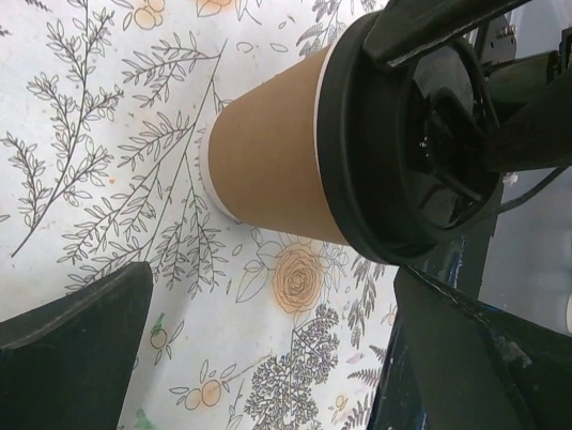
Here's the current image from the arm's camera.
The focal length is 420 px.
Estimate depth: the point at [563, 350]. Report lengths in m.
0.074 meters
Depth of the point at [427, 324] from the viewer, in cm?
11.9 centimeters
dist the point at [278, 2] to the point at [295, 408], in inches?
9.1 inches
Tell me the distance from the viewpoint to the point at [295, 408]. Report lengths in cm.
24.1 centimeters
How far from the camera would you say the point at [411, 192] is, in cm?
11.9 centimeters
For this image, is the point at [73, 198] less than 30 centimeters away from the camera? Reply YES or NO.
YES
